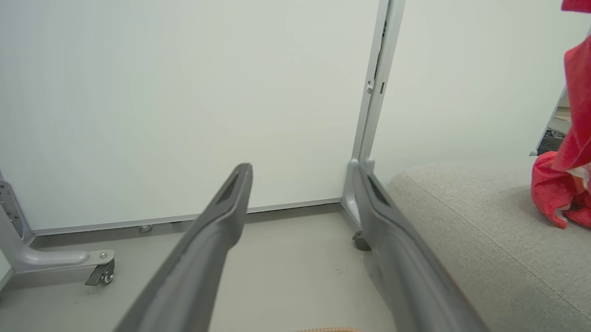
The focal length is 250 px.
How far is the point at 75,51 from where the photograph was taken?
510mm

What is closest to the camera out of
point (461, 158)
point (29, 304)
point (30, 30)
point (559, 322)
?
point (559, 322)

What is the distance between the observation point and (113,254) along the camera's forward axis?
2.035ft

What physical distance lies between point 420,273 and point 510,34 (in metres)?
1.150

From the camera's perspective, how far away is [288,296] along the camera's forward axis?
25.54 inches

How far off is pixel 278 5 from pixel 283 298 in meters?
0.726

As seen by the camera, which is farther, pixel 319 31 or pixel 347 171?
pixel 347 171

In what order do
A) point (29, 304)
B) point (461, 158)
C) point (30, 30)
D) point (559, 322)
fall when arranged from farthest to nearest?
1. point (461, 158)
2. point (29, 304)
3. point (30, 30)
4. point (559, 322)

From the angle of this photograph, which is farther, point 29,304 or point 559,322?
point 29,304

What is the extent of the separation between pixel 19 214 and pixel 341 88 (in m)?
0.925

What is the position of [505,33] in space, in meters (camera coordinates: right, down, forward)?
(0.717, -0.454, 0.818)

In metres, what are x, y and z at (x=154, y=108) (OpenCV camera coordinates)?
(-0.346, -0.141, 0.611)

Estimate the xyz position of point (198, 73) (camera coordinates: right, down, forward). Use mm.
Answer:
(-235, -227, 607)

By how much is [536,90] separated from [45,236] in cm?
183.5

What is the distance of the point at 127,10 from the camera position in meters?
0.507

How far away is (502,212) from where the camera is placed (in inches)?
17.29

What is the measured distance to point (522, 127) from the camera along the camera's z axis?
41.97 inches

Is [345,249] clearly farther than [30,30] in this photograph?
Yes

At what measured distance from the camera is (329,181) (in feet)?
2.893

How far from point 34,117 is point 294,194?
0.702 m

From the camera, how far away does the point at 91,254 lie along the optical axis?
0.613m

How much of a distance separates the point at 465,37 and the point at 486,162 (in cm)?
44.3

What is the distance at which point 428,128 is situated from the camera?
910 millimetres
